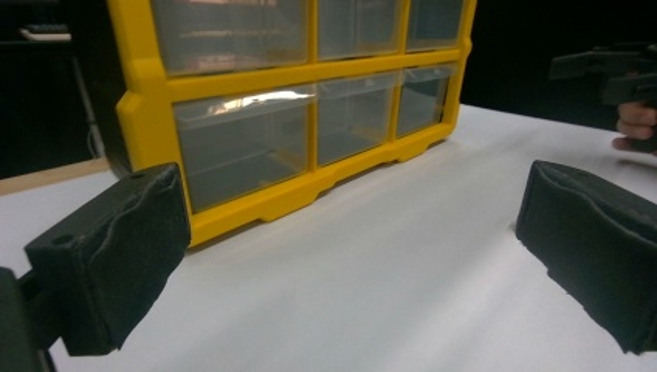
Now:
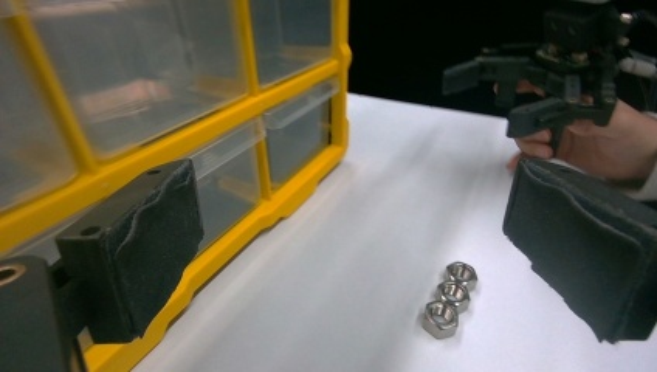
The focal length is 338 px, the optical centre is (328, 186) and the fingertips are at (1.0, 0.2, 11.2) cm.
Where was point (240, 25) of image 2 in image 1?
[403, 2]
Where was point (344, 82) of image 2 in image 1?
[462, 68]
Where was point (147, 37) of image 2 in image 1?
out of view
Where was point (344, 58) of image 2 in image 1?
[466, 48]
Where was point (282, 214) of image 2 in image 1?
[399, 157]
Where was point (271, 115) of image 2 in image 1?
[410, 72]
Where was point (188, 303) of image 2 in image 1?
[332, 185]
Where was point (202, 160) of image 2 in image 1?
[365, 81]
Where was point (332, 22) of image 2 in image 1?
[461, 20]
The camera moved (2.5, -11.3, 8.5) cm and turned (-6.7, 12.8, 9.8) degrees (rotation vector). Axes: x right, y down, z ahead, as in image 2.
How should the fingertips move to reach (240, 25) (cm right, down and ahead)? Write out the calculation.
In image 1: (403, 2)
Lens distortion: small
Corrected for the turn = (403, 2) rotated by (6.7, -12.8, -9.8) degrees = (292, -54)
Shift in y = -54 - 25 = -79 px
Pixels from centre = -54 - 186 = -240 px
Depth = (focal length * move down - pixels from centre * move ahead) / shift = (338 * (-11.3) - (-240) * 8.5) / (-79) = (-3819.4 - (-2040)) / (-79) = -1779.4 / (-79) = 22.5 cm
Right of the camera = (x - centre x) * depth / focal length = (240 - 328) * 22.5 / 338 = -5.9 cm
Down from the camera = (y - centre y) * depth / focal length = (25 - 186) * 22.5 / 338 = -10.7 cm
Offset = (right, down, depth) - fingertips = (-5.9, -10.7, 22.5) - (1.0, 0.2, 11.2) = (-6.9, -10.9, 11.3) cm
Is that point where the fingertips would close? no
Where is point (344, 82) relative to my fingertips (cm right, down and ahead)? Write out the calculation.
In image 1: (462, 68)
Lens distortion: small
Corrected for the turn = (462, 68) rotated by (6.7, -12.8, -9.8) degrees = (361, 15)
Shift in y = 15 - 82 = -67 px
Pixels from centre = 15 - 186 = -171 px
Depth = (focal length * move down - pixels from centre * move ahead) / shift = (338 * (-11.3) - (-171) * 8.5) / (-67) = (-3819.4 - (-1453.5)) / (-67) = -2365.9 / (-67) = 35.3 cm
Right of the camera = (x - centre x) * depth / focal length = (344 - 328) * 35.3 / 338 = 1.7 cm
Down from the camera = (y - centre y) * depth / focal length = (82 - 186) * 35.3 / 338 = -10.9 cm
Offset = (right, down, depth) - fingertips = (1.7, -10.9, 35.3) - (1.0, 0.2, 11.2) = (0.7, -11.1, 24.1) cm
Is that point where the fingertips would close? no
